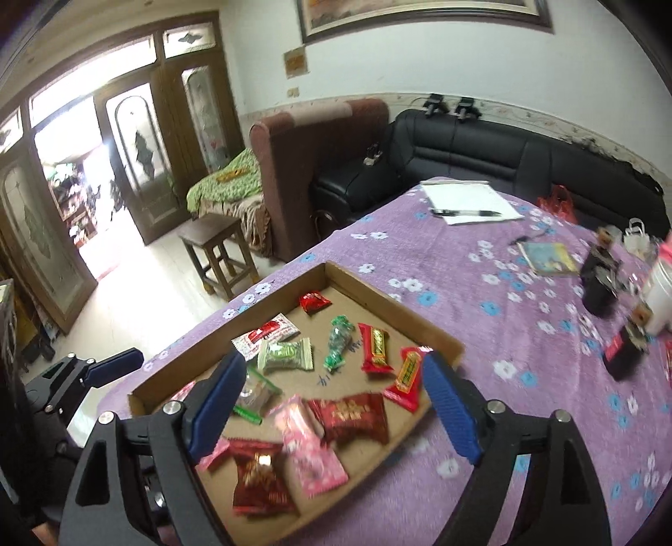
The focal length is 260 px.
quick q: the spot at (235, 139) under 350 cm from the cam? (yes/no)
yes
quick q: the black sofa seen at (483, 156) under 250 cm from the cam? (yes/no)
yes
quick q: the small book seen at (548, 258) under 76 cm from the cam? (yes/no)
yes
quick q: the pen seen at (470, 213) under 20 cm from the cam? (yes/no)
no
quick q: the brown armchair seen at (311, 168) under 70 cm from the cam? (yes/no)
no
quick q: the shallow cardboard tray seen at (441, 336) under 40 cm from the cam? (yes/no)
yes
